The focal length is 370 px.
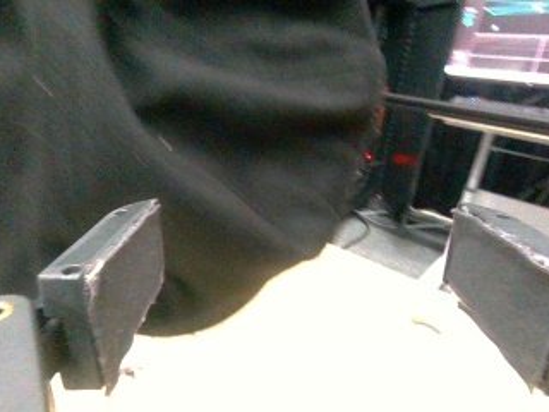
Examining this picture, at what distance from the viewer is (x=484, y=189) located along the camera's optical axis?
1.702 m

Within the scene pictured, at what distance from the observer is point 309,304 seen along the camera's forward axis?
516mm

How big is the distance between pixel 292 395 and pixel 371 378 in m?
0.093

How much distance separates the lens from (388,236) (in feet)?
6.251

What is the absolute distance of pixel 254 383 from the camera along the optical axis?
1.260 ft

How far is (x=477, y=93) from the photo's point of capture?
1527 mm

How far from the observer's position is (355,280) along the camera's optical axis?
0.579 m

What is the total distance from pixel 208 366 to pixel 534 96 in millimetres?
1575

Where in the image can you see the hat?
(162, 129)

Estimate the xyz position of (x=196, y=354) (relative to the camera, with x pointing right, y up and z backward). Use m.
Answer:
(-0.086, -0.163, -0.408)

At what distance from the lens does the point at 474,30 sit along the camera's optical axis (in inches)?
57.65

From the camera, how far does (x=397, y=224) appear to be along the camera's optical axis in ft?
6.667

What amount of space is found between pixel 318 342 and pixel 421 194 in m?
1.630

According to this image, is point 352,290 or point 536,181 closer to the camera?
point 352,290

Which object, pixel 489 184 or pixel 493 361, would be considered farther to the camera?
pixel 489 184

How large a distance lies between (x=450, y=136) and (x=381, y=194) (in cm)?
45.1

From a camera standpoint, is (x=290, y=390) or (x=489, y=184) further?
(x=489, y=184)

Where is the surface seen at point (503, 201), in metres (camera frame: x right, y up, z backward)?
(0.987, 0.019, -1.619)
